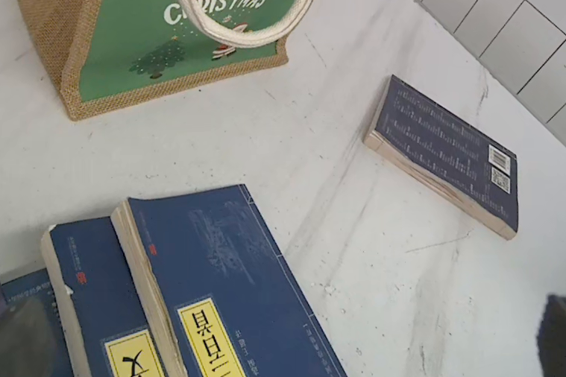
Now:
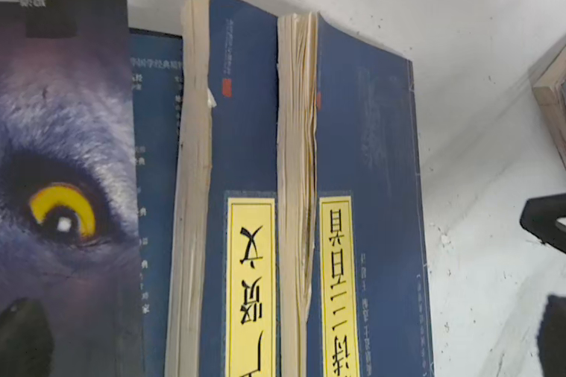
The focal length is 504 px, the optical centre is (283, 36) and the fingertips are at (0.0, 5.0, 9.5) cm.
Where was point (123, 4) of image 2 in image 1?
out of view
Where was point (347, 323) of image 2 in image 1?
out of view
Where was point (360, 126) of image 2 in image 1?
[204, 248]
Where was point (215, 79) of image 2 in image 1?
[69, 277]
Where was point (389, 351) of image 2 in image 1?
out of view
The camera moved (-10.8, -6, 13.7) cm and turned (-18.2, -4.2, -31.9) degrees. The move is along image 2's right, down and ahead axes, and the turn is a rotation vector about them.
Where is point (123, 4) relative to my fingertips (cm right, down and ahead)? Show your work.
In image 1: out of view, so can't triangulate
Depth ≈ 17.9 cm
Right of the camera = (x - centre x) · depth / focal length = (123 - 283) · 17.9 / 504 = -5.7 cm
Down from the camera = (y - centre y) · depth / focal length = (4 - 36) · 17.9 / 504 = -1.1 cm
From the fingertips = (right, down, depth) - fingertips = (-5.7, -1.1, 17.9) - (0.0, 5.0, 9.5) = (-5.7, -6.1, 8.4) cm
Between the fingers? no
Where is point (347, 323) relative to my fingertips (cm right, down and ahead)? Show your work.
In image 1: out of view, so can't triangulate
Depth ≈ 22.7 cm
Right of the camera ≈ 2.8 cm
Down from the camera ≈ 12.1 cm
From the fingertips = (right, down, depth) - fingertips = (2.8, 12.1, 22.7) - (0.0, 5.0, 9.5) = (2.8, 7.1, 13.2) cm
Between the fingers? no
